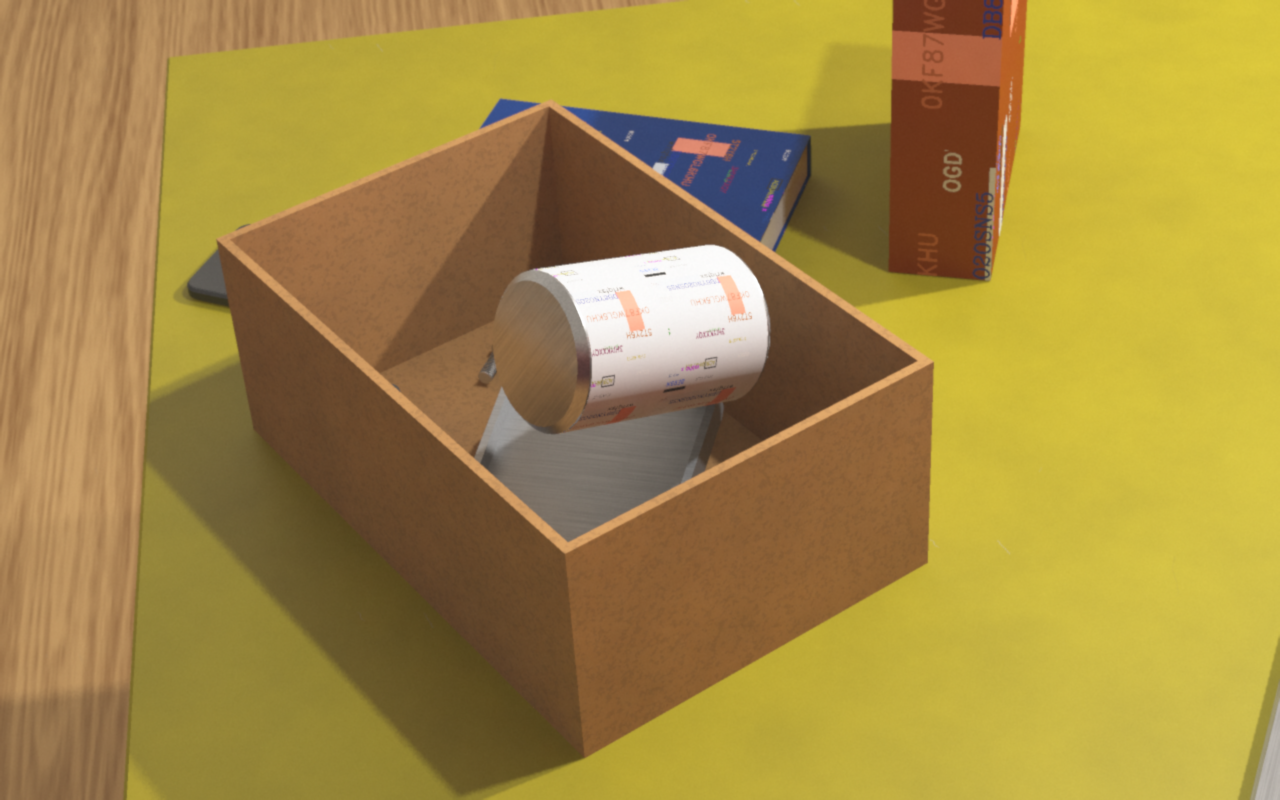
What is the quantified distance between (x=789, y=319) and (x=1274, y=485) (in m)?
0.253

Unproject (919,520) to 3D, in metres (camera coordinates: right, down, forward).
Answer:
(0.130, 0.056, 1.098)

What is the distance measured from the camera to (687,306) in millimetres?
1057

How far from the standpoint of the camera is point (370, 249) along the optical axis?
1.210m

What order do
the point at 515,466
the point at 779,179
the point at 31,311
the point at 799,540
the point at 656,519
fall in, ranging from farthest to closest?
the point at 31,311, the point at 779,179, the point at 515,466, the point at 799,540, the point at 656,519

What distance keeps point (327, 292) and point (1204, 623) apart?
465mm

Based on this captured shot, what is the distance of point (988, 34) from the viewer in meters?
1.204

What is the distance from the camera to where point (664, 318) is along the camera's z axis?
1.048 meters

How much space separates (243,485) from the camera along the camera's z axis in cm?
119.2

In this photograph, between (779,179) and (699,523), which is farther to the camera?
(779,179)

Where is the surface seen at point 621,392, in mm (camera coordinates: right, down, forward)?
(-8, -3, 1040)

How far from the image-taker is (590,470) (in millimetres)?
1135

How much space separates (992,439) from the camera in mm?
1190

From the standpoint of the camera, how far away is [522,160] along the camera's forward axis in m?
1.244

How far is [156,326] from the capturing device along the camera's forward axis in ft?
4.283

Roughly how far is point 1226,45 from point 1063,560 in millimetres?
504

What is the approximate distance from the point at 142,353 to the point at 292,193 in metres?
1.154

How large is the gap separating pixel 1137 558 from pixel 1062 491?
0.191ft

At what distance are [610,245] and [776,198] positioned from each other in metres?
0.126

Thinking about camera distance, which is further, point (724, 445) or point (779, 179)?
point (779, 179)

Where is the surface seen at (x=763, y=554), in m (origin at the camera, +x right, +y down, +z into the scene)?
(0.054, 0.068, 1.038)

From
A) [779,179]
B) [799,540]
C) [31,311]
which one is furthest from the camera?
[31,311]
